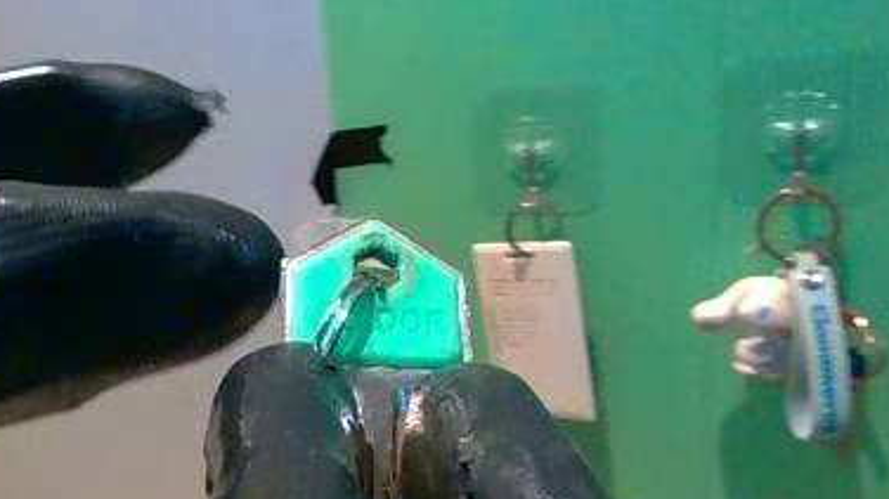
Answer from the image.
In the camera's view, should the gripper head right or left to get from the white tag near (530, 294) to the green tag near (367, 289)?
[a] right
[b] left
[b]

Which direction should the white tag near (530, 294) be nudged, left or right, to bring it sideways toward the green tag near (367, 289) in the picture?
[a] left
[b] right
[a]

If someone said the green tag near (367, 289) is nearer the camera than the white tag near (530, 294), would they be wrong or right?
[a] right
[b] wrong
[a]

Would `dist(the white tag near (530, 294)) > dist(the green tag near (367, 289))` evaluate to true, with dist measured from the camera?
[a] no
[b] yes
[b]

